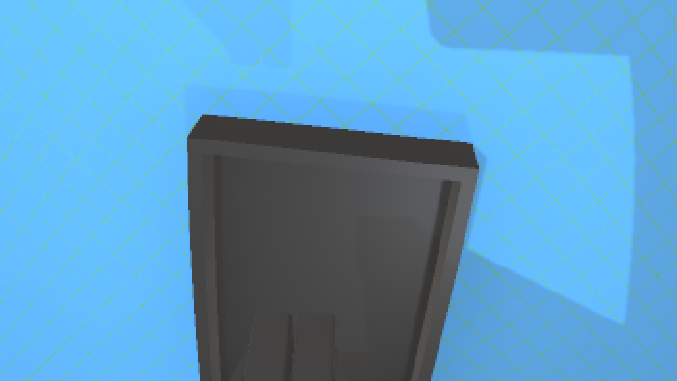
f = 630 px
distance camera to the tray at pixel 329,251 - 19.9 centimetres
the spot at pixel 372,337 depth value - 21.6 centimetres
the spot at pixel 368,204 distance from viewpoint - 19.0 centimetres
depth to the spot at pixel 108,176 - 19.6 centimetres
the spot at pixel 485,328 depth (from camera) - 21.5 centimetres
